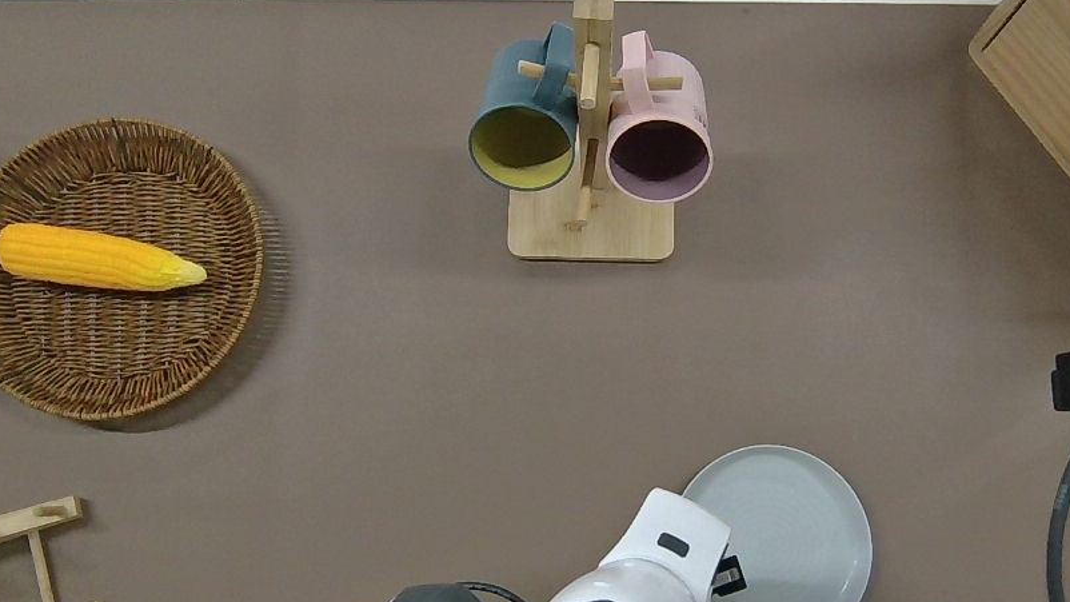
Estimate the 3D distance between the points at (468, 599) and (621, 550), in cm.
10.9
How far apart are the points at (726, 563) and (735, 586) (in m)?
0.019
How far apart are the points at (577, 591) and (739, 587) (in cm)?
25.0
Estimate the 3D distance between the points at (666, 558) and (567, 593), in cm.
12.6
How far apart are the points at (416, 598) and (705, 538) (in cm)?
19.3
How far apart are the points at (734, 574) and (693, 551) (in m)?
0.119
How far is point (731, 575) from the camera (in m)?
0.729
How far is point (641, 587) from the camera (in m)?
0.532
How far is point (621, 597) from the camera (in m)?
0.509
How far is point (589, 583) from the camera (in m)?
0.520
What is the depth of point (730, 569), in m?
0.730
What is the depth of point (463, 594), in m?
0.581
